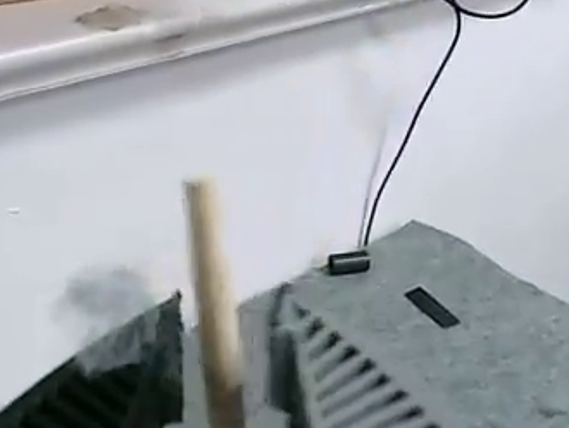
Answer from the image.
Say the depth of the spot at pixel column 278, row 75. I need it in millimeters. 563 millimeters
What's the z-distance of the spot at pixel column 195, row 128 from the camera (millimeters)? 529 millimeters
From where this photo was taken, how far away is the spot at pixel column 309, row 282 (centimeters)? 67.9 centimeters
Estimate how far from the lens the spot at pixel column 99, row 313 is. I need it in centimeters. 53.6 centimeters
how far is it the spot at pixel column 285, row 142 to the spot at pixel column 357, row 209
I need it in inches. 5.1 inches
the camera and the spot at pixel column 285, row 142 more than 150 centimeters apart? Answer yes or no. no
